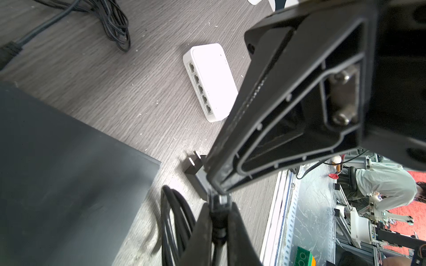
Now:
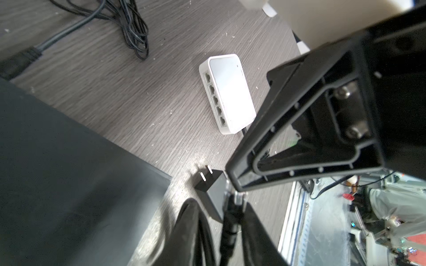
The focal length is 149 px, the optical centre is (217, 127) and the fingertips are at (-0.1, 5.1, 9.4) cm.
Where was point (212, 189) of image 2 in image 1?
[200, 172]
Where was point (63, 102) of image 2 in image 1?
[48, 96]
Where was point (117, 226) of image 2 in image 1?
[111, 208]
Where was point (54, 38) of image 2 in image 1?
[33, 32]
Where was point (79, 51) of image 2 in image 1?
[60, 45]
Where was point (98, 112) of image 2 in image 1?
[84, 104]
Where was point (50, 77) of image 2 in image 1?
[33, 71]
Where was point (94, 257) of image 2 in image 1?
[90, 236]
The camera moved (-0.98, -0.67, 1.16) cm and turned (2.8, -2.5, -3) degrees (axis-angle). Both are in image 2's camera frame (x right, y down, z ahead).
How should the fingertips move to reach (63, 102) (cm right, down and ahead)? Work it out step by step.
In image 1: (48, 96)
Lens distortion: small
Without the rotation = (48, 96) rotated by (-2.8, 2.5, 3) degrees = (65, 97)
Disparity in y = 97 - 102 = -5 px, too small to triangulate
Depth ~ 11.9 cm
Right of the camera ~ -12.4 cm
Down from the camera ~ -1.8 cm
From the fingertips = (right, down, depth) - fingertips = (-12.4, -1.8, 11.9) - (-0.1, 5.1, 9.4) = (-12.3, -6.9, 2.5) cm
Would the fingertips close on that exact spot? no
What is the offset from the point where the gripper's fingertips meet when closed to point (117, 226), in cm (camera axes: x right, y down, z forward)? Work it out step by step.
In image 1: (111, 208)
Lens distortion: small
Without the rotation = (111, 208) rotated by (-2.8, 2.5, 3) degrees = (114, 209)
Disparity in y = 209 - 226 = -17 px
Pixels from centre = 209 - 127 = 82 px
Depth = (focal length * move down - pixels from centre * move ahead) / disparity = (149 * (-0.67) - 82 * 1.16) / (-17) = (-99.83 - 95.12) / (-17) = -194.95 / (-17) = 11.5 cm
Right of the camera ~ -7.8 cm
Down from the camera ~ 7.2 cm
From the fingertips = (right, down, depth) - fingertips = (-7.8, 7.2, 11.5) - (-0.1, 5.1, 9.4) = (-7.7, 2.1, 2.1) cm
Would the fingertips close on that exact spot? no
